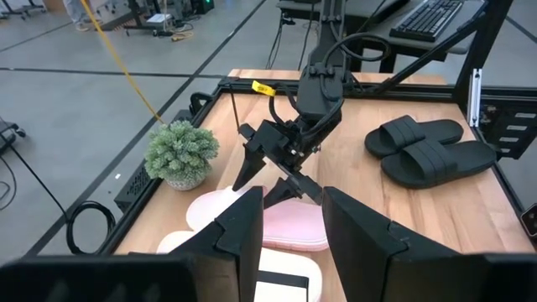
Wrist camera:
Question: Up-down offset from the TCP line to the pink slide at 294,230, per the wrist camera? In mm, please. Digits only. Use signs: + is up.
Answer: -205

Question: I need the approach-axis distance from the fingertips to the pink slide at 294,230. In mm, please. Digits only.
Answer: 265

